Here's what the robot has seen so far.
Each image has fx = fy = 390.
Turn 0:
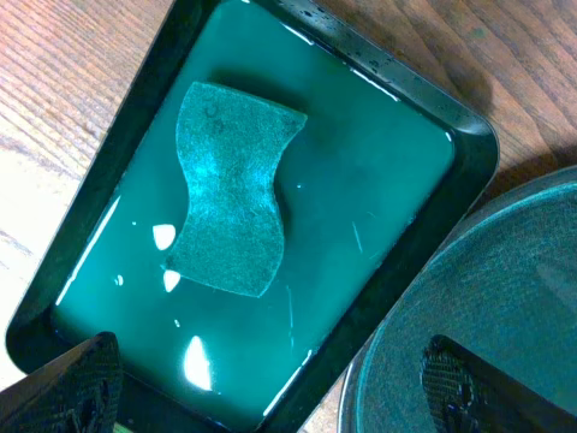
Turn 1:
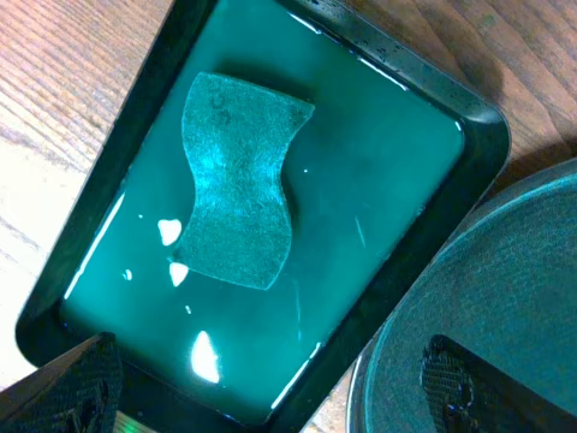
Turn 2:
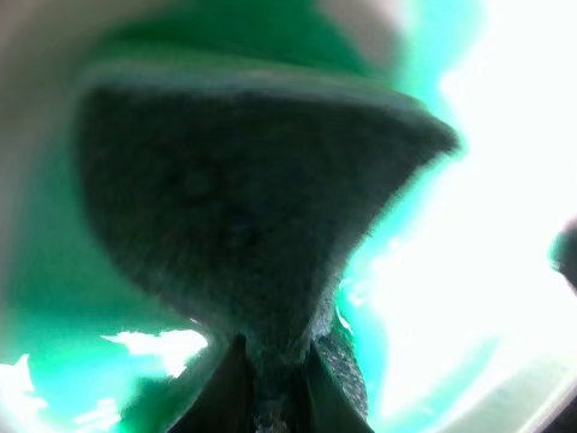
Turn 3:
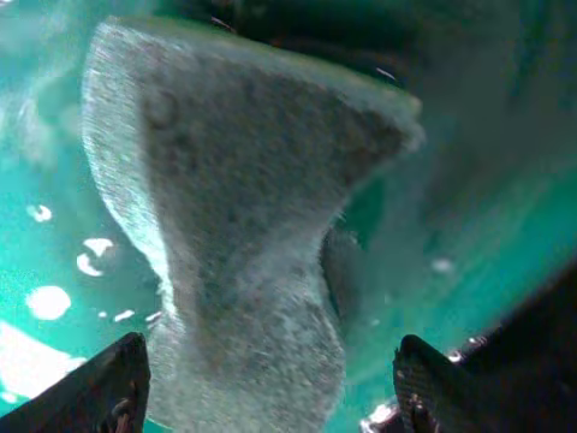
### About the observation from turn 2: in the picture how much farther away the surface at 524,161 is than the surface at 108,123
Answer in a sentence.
The distance from the camera to the surface at 524,161 exceeds that to the surface at 108,123 by 4.6 cm.

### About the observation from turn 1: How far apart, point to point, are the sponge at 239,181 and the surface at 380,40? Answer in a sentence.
The Euclidean distance from the sponge at 239,181 to the surface at 380,40 measures 10.5 cm.

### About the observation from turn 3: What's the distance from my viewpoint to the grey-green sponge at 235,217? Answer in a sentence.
Measured from the camera, the grey-green sponge at 235,217 is 8.6 cm away.

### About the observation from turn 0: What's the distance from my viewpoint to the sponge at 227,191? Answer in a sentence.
Relative to the camera, the sponge at 227,191 sits at a depth of 22.3 cm.

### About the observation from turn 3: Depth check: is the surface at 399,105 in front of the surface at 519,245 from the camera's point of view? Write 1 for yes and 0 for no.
1

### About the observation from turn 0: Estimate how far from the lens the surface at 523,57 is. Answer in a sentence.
Relative to the camera, the surface at 523,57 sits at a depth of 23.7 cm.

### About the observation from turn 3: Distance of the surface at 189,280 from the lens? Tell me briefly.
The surface at 189,280 sits 9.4 cm from the camera.

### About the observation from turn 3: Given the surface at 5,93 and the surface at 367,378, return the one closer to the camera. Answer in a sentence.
Comparing how far the surface at 5,93 and the surface at 367,378 are from the camera, the nearer is the surface at 5,93.

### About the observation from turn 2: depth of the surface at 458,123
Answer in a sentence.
Looking through the camera, the surface at 458,123 is about 10.2 cm away.

